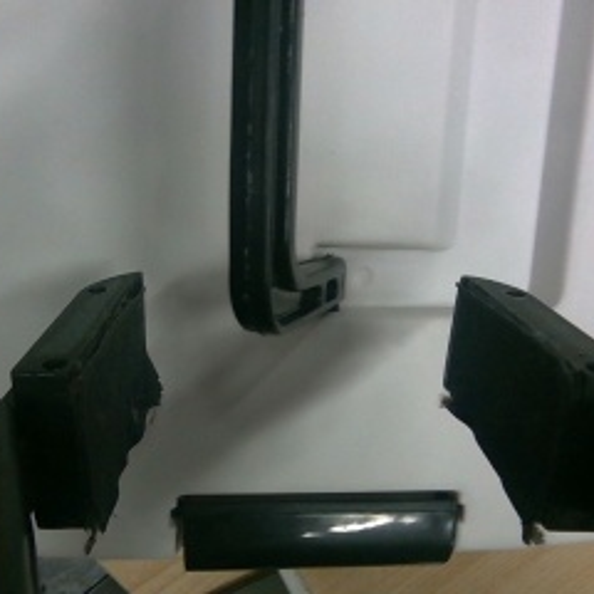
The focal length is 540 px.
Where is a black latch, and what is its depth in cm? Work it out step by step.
Position in the image: (318, 528)
Endpoints: (184, 533), (459, 526)
Span in pixels = √((459 − 184)² + (533 − 526)²) = 275 px
True span ≈ 6.8 cm
Depth = focal length × true span ÷ span in pixels = 540 × 6.8 ÷ 275 = 13.4 cm
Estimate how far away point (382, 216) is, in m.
0.128
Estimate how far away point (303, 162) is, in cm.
12.4
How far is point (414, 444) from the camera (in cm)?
13.5
